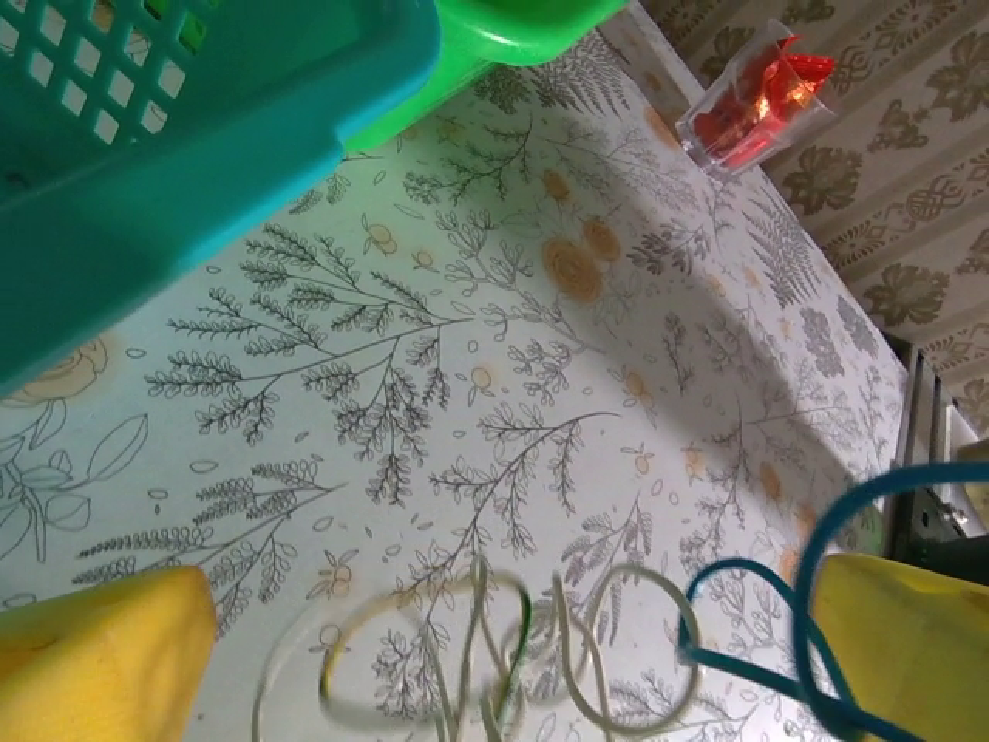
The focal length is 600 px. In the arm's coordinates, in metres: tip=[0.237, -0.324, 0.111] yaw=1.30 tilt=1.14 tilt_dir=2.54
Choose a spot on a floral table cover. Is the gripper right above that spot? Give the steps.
Floral table cover: pixel (533, 347)
Spot straight below the gripper: (304, 664)
Offset right in the picture ≈ 0.078 m
Offset up in the picture ≈ 0.132 m
Picture right, in the arm's axes = (cos(yaw), sin(yaw)) = (cos(1.30), sin(1.30)) = (0.267, 0.964)
Picture up, in the arm's axes = (-sin(yaw), cos(yaw)) = (-0.964, 0.267)
Move = offset right × picture right + offset up × picture up = 0.078 × (0.267, 0.964) + 0.132 × (-0.964, 0.267) = (-0.106, 0.110) m
New position = tip + move = (0.237, -0.324) + (-0.106, 0.110) = (0.131, -0.214) m
Distance to move = √((-0.106)² + 0.110²) = 0.153 m
Lined up (within 0.02 m)? 0.153 ≥ 0.02, so no
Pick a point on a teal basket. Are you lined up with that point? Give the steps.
Teal basket: pixel (183, 104)
Spot straight below the gripper: (304, 664)
Offset right in the picture ≈ -0.073 m
Offset up in the picture ≈ 0.120 m
Picture right, in the arm's axes = (cos(yaw), sin(yaw)) = (cos(1.30), sin(1.30)) = (0.267, 0.964)
Picture up, in the arm's axes = (-sin(yaw), cos(yaw)) = (-0.964, 0.267)
Move = offset right × picture right + offset up × picture up = -0.073 × (0.267, 0.964) + 0.120 × (-0.964, 0.267) = (-0.135, -0.038) m
New position = tip + move = (0.237, -0.324) + (-0.135, -0.038) = (0.102, -0.362) m
Distance to move = √((-0.135)² + (-0.038)²) = 0.140 m
Lined up (within 0.02 m)? 0.140 ≥ 0.02, so no
